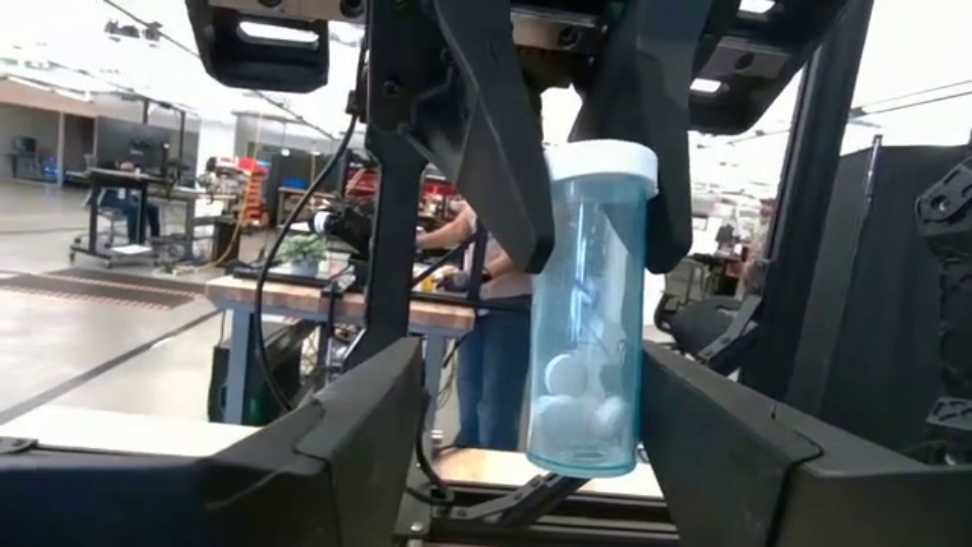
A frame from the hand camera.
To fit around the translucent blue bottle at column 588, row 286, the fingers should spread 2 centimeters.
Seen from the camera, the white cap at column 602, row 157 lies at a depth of 10 centimeters.
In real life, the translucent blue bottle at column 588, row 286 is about 7 centimeters long.
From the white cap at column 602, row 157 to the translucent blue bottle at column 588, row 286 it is 3 centimeters.
